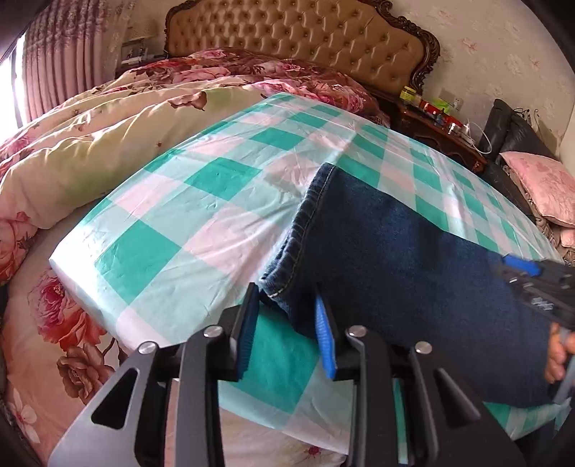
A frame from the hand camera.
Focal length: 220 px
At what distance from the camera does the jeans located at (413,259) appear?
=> Approx. 6.1 inches
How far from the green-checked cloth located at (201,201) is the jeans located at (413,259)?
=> Approx. 6.9 inches
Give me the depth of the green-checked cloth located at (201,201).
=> Approx. 6.7 inches
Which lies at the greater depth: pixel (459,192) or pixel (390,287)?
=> Pixel (459,192)
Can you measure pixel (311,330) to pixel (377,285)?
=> Approx. 2.1 inches
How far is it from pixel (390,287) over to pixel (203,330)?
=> Approx. 4.6 inches
